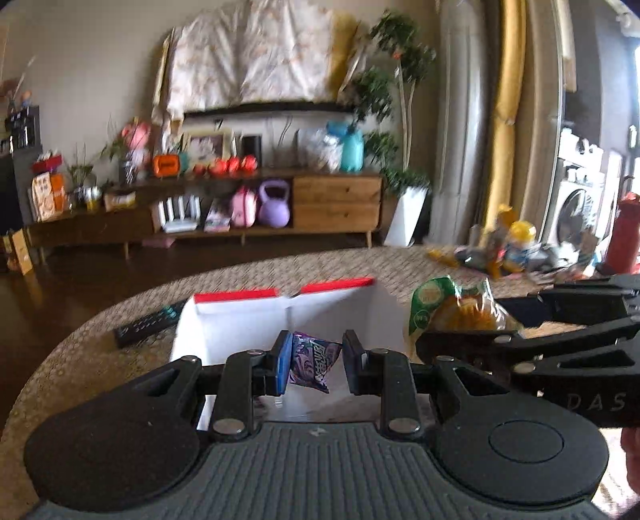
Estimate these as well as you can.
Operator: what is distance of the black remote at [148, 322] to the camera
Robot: Looks like 38.2 cm.
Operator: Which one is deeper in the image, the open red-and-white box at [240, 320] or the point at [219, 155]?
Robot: The point at [219, 155] is more distant.
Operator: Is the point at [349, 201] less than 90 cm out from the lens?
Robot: no
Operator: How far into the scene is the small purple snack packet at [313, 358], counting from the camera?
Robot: Maybe 13.6 cm.
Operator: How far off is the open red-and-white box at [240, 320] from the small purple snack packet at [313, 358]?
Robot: It comes to 19.4 cm.
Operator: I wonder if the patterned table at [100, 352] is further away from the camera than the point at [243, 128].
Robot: no
